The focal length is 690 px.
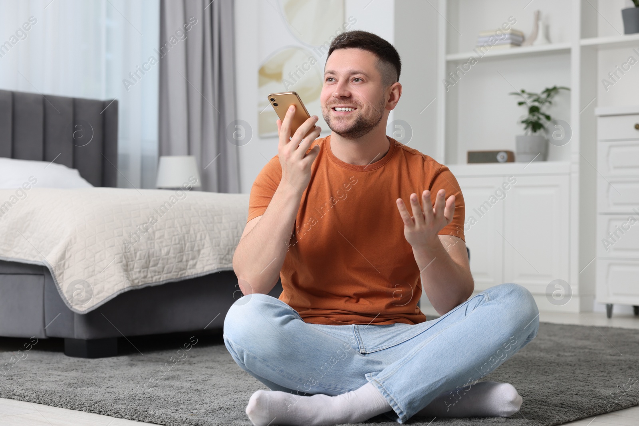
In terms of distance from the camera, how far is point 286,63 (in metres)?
4.77

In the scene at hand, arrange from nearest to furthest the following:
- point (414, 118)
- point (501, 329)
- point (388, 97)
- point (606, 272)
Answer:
point (501, 329) < point (388, 97) < point (606, 272) < point (414, 118)

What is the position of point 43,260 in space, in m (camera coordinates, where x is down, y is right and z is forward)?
(0.15, -0.88, 2.21)

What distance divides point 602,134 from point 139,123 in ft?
9.33

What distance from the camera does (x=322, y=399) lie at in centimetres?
133

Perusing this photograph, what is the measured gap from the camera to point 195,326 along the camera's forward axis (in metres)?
2.46

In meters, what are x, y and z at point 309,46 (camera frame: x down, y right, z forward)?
(-1.12, -0.07, 4.65)

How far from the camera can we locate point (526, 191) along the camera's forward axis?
13.6ft

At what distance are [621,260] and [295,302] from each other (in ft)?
8.93

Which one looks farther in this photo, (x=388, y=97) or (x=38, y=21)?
(x=38, y=21)

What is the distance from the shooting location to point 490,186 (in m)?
4.27

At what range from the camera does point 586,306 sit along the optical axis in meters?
4.09

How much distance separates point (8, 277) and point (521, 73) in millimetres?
3397

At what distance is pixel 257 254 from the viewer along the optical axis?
4.67 ft

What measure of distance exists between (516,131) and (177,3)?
2428 mm

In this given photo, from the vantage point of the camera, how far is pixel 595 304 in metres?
4.14

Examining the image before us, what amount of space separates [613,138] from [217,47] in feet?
9.06

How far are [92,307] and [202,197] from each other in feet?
2.06

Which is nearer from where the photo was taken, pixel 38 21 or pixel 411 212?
pixel 411 212

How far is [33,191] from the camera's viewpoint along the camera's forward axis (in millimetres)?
2424

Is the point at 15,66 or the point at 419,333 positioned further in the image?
the point at 15,66

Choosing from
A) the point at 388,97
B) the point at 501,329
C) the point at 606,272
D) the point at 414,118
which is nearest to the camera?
the point at 501,329

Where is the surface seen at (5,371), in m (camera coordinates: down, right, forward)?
(0.45, -0.89, 1.95)
